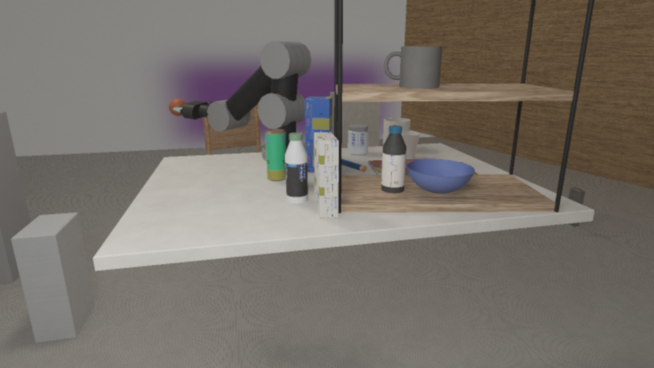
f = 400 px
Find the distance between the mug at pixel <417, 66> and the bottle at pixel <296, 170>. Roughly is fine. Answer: about 0.34m
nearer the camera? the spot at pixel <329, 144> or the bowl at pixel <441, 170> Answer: the spot at pixel <329, 144>
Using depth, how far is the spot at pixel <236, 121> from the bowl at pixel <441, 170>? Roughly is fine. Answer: about 0.77m
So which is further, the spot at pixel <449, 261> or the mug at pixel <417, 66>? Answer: the spot at pixel <449, 261>
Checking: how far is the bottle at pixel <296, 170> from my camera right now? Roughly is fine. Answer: about 0.89m
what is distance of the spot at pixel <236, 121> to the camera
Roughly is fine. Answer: about 1.43m
